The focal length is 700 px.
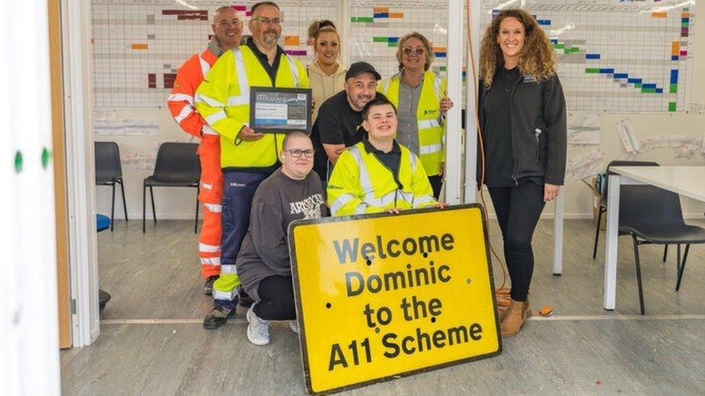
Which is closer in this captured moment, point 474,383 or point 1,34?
point 1,34

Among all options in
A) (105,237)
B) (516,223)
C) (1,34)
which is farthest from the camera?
(105,237)

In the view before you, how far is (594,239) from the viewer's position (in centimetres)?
585

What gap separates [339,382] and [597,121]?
15.9 ft

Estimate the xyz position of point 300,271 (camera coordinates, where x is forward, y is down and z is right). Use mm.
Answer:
(2762, 292, -208)

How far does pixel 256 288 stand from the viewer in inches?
121

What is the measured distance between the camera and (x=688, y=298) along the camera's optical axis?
4.02 m

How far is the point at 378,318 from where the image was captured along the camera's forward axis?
2844mm

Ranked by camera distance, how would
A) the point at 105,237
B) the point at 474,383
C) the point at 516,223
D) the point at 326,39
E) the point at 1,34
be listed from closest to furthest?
the point at 1,34, the point at 474,383, the point at 516,223, the point at 326,39, the point at 105,237

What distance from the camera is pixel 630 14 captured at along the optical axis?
21.3 ft

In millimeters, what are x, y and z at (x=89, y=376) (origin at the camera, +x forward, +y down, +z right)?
(2836, 730, -1073)

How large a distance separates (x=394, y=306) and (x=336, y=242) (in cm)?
37

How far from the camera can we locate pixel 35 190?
0.70 meters

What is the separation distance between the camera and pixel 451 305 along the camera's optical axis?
9.87 ft

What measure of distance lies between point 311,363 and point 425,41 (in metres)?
1.91

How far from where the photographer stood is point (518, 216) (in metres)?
3.31

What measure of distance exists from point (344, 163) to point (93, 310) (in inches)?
53.8

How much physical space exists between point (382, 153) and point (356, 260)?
0.56 m

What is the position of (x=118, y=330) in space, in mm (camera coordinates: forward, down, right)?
(3426, 651, -1150)

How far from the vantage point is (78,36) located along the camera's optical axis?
3061 millimetres

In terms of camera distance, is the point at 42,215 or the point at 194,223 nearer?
the point at 42,215

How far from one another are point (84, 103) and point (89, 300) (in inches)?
35.6

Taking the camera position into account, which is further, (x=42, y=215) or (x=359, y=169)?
(x=359, y=169)
